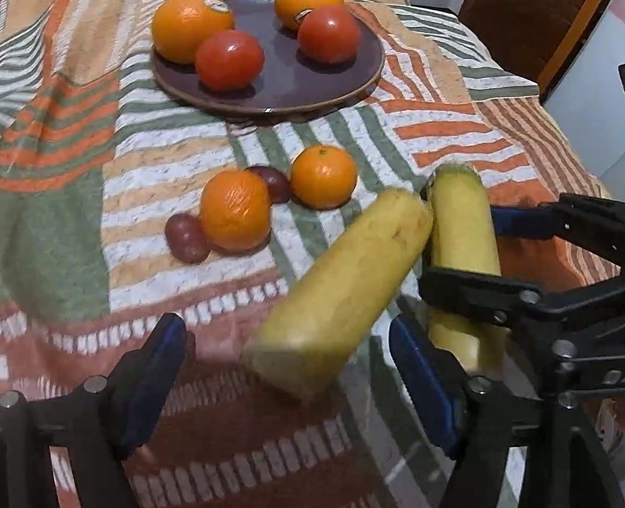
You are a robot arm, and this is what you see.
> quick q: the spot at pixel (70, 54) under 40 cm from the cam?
yes
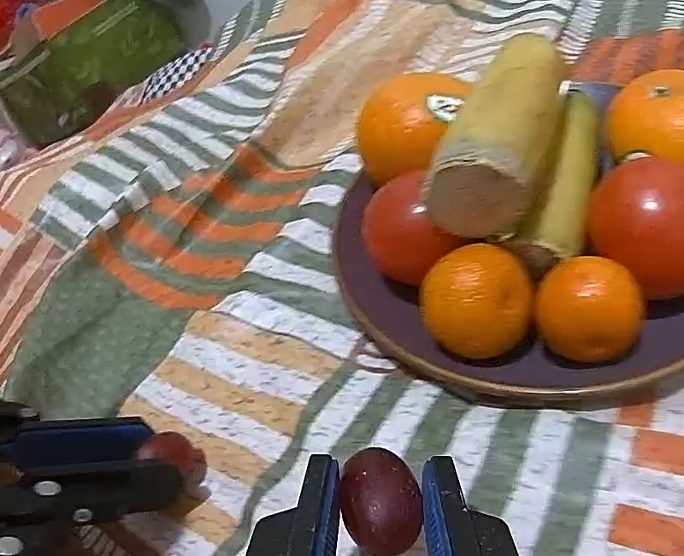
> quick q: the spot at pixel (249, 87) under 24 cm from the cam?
no
